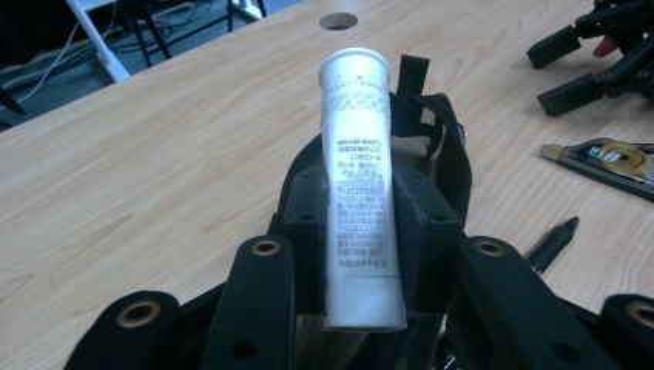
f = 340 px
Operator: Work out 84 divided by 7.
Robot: 84 divided by 7 is 12.
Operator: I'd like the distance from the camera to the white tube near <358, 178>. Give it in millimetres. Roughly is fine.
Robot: 104
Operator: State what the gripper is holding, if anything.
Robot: The gripper is holding a white cylindrical tube with printed Japanese text on it.
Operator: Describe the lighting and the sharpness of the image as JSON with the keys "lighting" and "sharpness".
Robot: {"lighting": "indoor, fairly even", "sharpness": "slightly soft"}
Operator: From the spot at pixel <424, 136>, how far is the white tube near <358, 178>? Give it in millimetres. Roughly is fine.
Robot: 181
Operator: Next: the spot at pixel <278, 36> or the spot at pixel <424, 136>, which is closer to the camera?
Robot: spot at pixel <424, 136>
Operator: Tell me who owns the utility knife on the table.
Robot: I can't tell who owns the knife from a photo.
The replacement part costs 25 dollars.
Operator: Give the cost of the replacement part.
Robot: 25 dollars
